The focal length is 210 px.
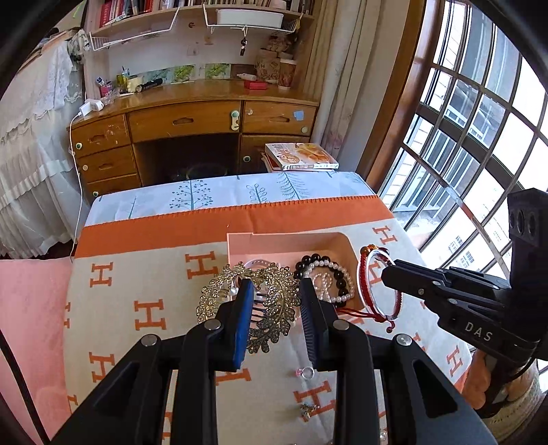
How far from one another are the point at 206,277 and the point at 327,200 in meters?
0.285

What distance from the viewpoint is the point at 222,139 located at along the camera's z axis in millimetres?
930

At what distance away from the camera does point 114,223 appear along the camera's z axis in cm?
31.2

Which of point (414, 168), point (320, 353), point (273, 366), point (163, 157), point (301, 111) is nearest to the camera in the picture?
point (320, 353)

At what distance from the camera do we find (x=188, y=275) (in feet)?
0.910

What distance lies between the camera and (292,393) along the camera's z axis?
194 mm

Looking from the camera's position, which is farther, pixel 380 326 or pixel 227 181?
pixel 227 181

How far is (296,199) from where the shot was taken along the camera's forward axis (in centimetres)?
41.4

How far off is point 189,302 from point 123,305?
10.1 cm

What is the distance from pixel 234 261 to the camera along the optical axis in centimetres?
30.0

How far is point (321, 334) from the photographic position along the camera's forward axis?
74 mm

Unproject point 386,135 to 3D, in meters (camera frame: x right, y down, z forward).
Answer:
(0.445, -0.382, 0.675)

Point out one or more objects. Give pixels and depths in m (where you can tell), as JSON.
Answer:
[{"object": "book", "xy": [301, 156], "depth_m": 0.741}, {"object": "gold leaf-shaped hair comb", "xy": [279, 301], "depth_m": 0.123}, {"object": "H-patterned cloth", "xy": [144, 308], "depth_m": 0.232}, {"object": "wooden desk", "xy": [192, 120], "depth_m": 0.733}, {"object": "small pink-clear ring", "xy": [306, 372]}, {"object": "tiny metal trinket", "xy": [307, 409], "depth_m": 0.175}]

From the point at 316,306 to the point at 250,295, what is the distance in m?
0.034

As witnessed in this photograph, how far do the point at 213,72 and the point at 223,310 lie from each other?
138.1 cm

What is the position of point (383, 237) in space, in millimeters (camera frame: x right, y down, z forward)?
(221, 9, 381)

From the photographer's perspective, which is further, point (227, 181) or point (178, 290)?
point (227, 181)

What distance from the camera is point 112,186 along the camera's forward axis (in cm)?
81.1
